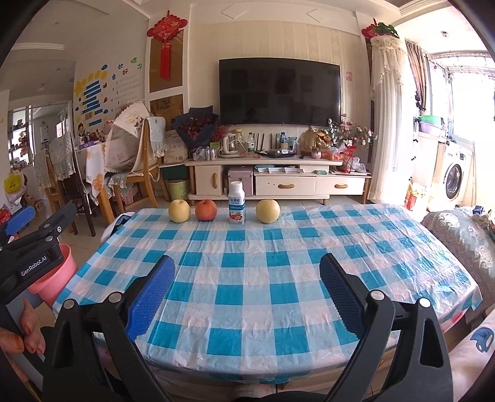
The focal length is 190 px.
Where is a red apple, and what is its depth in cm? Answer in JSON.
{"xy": [206, 209], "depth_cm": 62.5}
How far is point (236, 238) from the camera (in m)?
0.548
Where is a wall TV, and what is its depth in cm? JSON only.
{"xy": [280, 91], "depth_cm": 158.1}
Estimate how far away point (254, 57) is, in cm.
148.5
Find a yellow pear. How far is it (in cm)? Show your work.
Pixel: (178, 210)
Endpoints: (179, 199), (179, 223)
Size in pixels = 223 - 199 = 24 px
True size ≈ 8.2 cm
Depth = focal length × true size / size in pixels = 190 × 8.2 / 24 = 64.9 cm
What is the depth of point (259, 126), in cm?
177.9
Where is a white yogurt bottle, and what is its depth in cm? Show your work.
Pixel: (237, 203)
Endpoints: (236, 181), (236, 223)
Size in pixels = 223 - 181 = 42 px
True size ≈ 14.0 cm
Depth = focal length × true size / size in pixels = 190 × 14.0 / 42 = 63.3 cm
